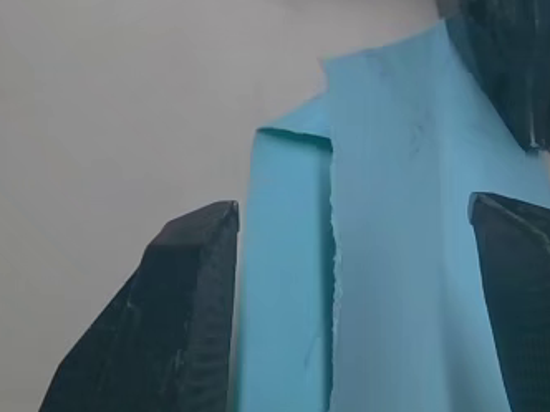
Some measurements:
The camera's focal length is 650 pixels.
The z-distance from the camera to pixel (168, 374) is 6.6 cm.
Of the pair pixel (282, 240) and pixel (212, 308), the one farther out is pixel (282, 240).
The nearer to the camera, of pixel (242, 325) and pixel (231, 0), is pixel (242, 325).
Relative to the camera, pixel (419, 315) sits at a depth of 12.2 cm.
